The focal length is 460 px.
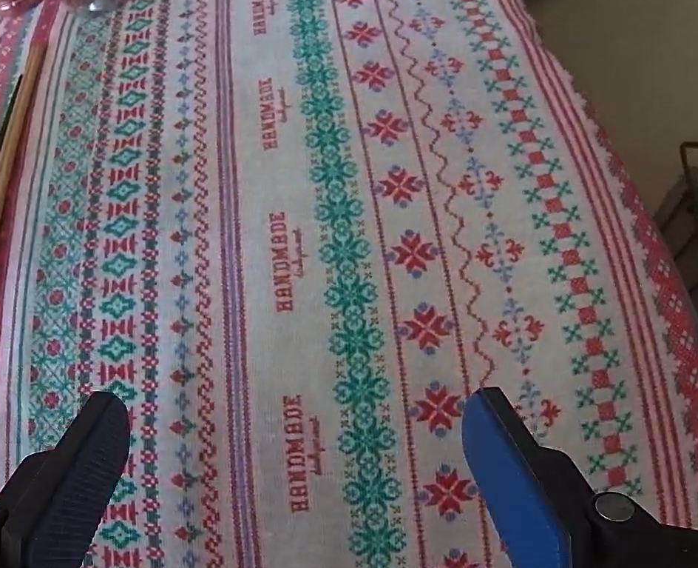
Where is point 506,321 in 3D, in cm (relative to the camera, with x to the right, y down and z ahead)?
(5.6, 1.4, 18.9)

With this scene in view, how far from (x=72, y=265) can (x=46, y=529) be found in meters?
0.170

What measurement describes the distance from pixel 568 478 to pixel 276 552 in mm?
118

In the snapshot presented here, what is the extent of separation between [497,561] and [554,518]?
10.3cm

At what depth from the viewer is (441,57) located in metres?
0.234

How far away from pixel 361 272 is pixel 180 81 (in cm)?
13.6

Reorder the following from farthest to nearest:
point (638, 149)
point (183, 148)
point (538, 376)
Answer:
point (638, 149) > point (183, 148) > point (538, 376)

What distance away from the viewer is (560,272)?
7.58 inches

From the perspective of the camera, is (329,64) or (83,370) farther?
(329,64)

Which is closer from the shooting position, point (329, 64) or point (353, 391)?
point (353, 391)

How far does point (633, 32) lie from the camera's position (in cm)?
65.6

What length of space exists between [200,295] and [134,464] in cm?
7.0

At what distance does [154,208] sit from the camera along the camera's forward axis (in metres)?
0.220

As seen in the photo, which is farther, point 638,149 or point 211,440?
point 638,149

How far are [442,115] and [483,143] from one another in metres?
0.022

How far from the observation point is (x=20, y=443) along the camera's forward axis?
187 mm

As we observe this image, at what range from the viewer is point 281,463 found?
0.589 feet

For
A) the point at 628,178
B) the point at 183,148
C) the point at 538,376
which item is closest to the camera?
the point at 538,376

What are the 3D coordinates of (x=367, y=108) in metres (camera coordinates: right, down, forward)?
(0.009, -0.076, 0.228)

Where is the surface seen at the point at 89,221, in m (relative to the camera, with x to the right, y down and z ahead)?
(-0.115, -0.027, 0.221)

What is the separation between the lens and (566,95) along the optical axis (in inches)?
8.75

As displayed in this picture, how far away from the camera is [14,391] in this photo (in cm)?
19.5

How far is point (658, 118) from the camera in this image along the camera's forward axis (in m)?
0.608
